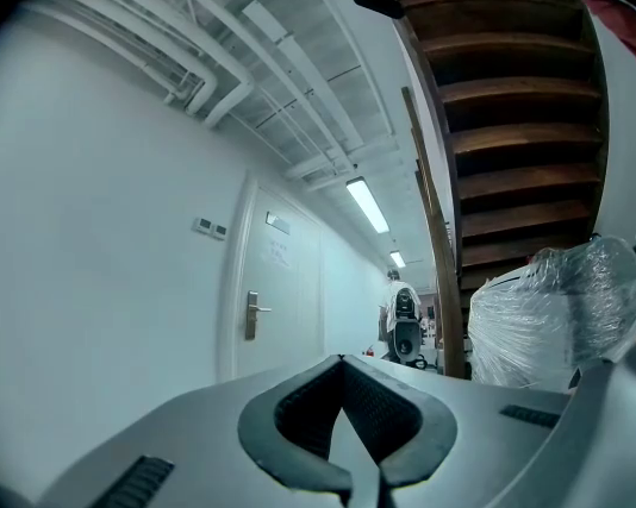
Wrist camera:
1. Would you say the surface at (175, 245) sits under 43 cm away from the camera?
No.
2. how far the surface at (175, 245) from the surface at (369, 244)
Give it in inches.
~156.2 in.
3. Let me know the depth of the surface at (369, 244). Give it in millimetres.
~4323 mm.
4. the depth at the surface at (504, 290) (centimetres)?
~42.0 cm.
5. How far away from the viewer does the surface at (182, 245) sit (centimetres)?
~103.9 cm.
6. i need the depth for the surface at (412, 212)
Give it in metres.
~2.984 m.
